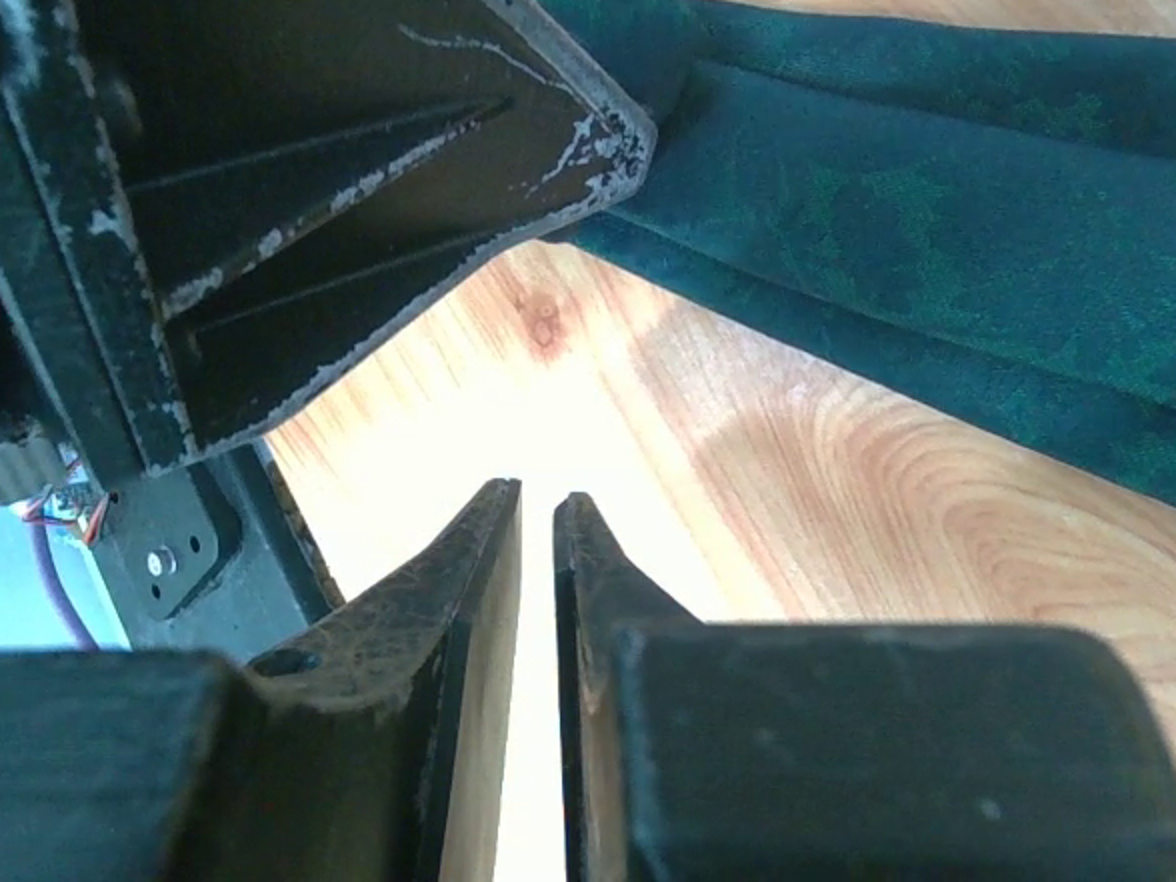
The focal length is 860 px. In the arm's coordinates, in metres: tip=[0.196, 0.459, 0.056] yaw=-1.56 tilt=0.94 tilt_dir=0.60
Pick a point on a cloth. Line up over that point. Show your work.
Cloth: at (1081, 231)
Where the gripper would land: (656, 460)
Gap right in the image ≈ 0.077 m
Gap up in the image ≈ 0.044 m
Image right, in the arm's axes = (cos(yaw), sin(yaw)) = (cos(-1.56), sin(-1.56)) = (0.011, -1.000)
Image up, in the arm's axes = (-sin(yaw), cos(yaw)) = (1.000, 0.011)
Move = gap right × image right + gap up × image up = 0.077 × (0.011, -1.000) + 0.044 × (1.000, 0.011) = (0.045, -0.077) m
Target = tip + move = (0.196, 0.459) + (0.045, -0.077) = (0.241, 0.382) m
Distance to move = √(0.045² + (-0.077)²) = 0.089 m
Lined up to begin with (within 0.02 m)? 0.089 ≥ 0.02, so no
